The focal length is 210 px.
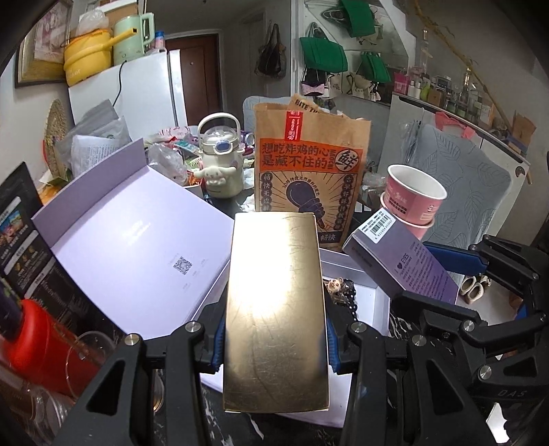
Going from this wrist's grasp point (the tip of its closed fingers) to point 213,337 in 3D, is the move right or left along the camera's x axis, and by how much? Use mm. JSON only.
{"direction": "left", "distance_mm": 23}

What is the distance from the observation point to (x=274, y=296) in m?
0.089

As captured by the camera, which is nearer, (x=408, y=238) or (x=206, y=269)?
(x=408, y=238)

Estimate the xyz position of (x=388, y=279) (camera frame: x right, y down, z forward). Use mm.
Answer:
(65, 27, 104)

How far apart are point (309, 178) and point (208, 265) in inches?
6.87

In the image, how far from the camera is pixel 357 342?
6.9 centimetres

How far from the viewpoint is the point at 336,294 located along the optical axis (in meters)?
0.264

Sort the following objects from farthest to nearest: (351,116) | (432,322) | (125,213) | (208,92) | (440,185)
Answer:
(208,92) > (351,116) > (125,213) > (440,185) > (432,322)

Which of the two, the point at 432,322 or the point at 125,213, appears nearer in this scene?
the point at 432,322

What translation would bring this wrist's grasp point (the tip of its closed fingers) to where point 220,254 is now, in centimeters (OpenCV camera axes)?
(-7.1, -0.5, 14.5)

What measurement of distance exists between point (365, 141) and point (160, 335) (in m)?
0.336

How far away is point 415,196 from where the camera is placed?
19.8cm

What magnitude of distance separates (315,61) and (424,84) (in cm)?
87.4

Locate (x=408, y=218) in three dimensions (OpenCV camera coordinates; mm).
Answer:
(166, -16, 221)

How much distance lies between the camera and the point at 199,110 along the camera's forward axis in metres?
3.053

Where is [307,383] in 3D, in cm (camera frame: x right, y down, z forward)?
(1.4, 6.2, 6.9)

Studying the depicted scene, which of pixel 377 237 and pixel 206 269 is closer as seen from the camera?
pixel 377 237

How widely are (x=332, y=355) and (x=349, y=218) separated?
0.895ft

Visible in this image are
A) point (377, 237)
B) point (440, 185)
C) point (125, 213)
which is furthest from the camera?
point (125, 213)

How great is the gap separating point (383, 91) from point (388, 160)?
115.6cm

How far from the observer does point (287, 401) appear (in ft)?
0.211

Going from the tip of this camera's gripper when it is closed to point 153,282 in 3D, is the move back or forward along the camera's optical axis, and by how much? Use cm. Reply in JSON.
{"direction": "forward", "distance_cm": 8.3}

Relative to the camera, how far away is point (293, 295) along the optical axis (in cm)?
8.9

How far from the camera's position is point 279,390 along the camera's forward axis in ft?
0.221

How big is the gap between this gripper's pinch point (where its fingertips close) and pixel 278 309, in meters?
0.045

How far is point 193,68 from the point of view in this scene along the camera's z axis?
98.55 inches

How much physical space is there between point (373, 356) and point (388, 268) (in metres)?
0.059
